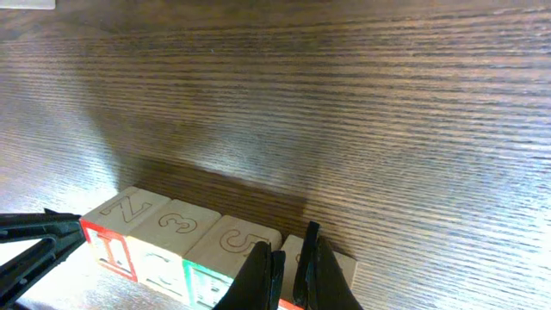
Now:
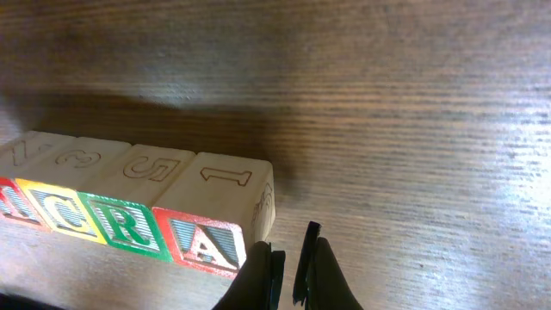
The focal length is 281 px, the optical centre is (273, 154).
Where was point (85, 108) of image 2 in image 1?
[186, 178]
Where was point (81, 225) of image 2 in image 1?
[171, 283]
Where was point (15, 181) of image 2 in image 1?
[126, 237]
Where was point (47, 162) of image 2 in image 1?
[150, 221]
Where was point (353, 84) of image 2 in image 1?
[438, 206]
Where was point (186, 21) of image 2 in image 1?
[300, 135]
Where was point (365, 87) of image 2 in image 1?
[449, 210]
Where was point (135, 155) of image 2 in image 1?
[227, 227]
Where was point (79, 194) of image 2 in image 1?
[184, 261]
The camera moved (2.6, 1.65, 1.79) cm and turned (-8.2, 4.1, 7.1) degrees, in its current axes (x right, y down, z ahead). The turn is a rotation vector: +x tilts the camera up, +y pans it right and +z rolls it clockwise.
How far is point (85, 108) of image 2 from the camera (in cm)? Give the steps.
Match in image 1: (186, 178)
Lens distortion: small
Without the rotation = (186, 178) rotated by (8.2, -4.1, -7.1) degrees = (165, 150)
Disparity in x = 165 - 85 = 80 px
Pixels from centre = 165 - 273 = -108 px
Depth = (focal length × move right - pixels from centre × move ahead) / disparity = (281 × 2.6 - (-108) × 1.79) / 80 = (730.6 - (-193.32)) / 80 = 923.92 / 80 = 11.5 cm
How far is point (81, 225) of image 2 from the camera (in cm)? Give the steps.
Match in image 1: (171, 283)
Lens distortion: small
Without the rotation = (171, 283) rotated by (8.2, -4.1, -7.1) degrees = (168, 252)
Disparity in x = 168 - 81 = 87 px
Pixels from centre = 168 - 273 = -105 px
Depth = (focal length × move right - pixels from centre × move ahead) / disparity = (281 × 2.6 - (-105) × 1.79) / 87 = (730.6 - (-187.95)) / 87 = 918.55 / 87 = 10.6 cm
